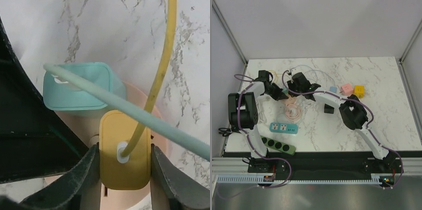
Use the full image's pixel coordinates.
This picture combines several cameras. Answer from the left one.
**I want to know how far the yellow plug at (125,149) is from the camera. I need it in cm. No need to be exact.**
Approximately 13 cm

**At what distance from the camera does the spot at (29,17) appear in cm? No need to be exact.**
Approximately 25 cm

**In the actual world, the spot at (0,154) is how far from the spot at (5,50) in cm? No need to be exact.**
Approximately 5 cm

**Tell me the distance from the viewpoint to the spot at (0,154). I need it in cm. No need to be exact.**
Approximately 13 cm

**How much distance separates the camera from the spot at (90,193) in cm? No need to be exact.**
Approximately 8 cm

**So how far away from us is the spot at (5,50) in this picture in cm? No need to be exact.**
Approximately 14 cm

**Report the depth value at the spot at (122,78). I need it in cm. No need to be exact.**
Approximately 21 cm

